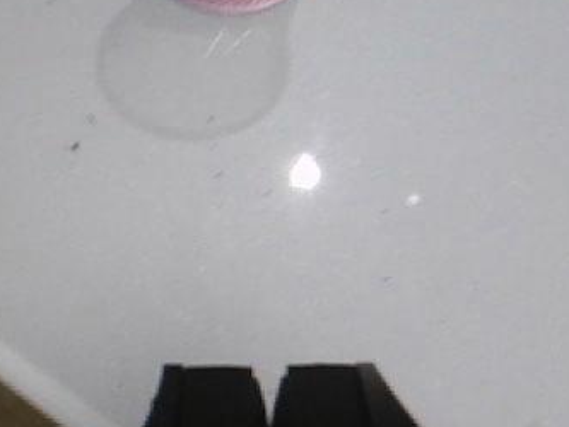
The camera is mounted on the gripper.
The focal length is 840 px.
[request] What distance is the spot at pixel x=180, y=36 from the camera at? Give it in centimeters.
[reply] 40.8 centimeters
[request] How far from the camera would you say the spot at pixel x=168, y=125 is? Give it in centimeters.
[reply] 38.2 centimeters
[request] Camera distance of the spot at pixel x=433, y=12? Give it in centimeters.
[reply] 43.1 centimeters
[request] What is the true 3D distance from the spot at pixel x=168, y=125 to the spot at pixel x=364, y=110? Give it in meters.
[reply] 0.092 meters
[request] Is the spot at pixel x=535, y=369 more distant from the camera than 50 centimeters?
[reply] No
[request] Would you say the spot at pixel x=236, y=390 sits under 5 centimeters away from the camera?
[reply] No
